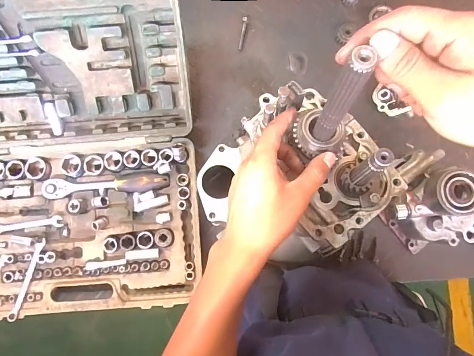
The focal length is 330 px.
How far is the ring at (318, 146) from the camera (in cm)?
33.6
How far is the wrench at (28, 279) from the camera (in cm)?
62.9
